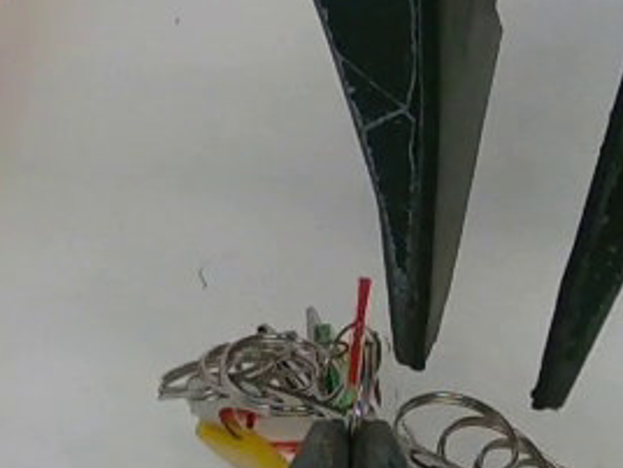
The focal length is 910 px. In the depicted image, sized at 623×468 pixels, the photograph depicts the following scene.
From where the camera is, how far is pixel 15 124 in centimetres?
40.4

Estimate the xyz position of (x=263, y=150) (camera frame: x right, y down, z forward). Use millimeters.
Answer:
(-18, -32, 362)

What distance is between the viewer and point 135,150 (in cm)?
37.9

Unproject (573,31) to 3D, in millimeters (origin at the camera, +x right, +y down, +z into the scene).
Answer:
(100, -77, 348)

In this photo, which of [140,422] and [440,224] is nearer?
[440,224]

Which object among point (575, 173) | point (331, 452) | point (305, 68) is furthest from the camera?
point (305, 68)

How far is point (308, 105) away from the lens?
0.37 m

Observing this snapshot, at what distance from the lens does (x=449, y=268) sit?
0.16 metres

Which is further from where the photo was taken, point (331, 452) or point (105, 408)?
point (105, 408)

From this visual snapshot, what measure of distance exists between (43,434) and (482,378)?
0.528 feet

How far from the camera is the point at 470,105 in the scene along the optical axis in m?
0.15

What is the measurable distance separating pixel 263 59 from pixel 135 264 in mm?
100

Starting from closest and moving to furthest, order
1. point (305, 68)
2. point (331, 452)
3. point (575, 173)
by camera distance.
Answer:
point (331, 452) < point (575, 173) < point (305, 68)

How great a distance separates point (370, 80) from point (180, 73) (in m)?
0.28

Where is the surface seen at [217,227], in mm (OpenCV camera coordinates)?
(-36, -2, 352)

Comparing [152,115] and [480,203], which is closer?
[480,203]

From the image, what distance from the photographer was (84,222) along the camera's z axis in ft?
1.22

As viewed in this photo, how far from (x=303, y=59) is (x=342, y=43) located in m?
0.26

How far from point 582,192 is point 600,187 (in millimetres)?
208

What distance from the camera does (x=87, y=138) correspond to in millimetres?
389

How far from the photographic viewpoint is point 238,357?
15.4 centimetres

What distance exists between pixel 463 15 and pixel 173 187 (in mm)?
252

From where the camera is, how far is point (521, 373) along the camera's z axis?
0.964ft
